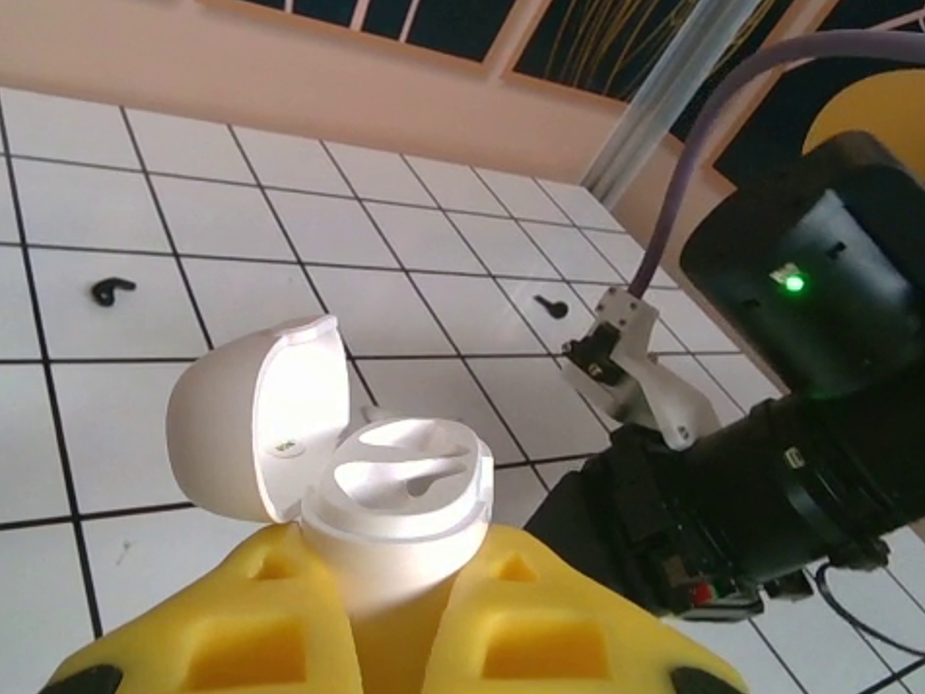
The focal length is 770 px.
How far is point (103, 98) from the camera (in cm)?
65.6
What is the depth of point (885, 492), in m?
0.249
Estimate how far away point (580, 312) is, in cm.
72.4
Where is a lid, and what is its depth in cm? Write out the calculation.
Location: (261, 405)
Opposite edges: (244, 336), (277, 520)
Span in the image = √((277 − 244)² + (520 − 336)²) = 187 px
Real span ≈ 2.2 cm
Depth = focal length × real span ÷ span in the image = 770 × 2.2 ÷ 187 = 9.1 cm
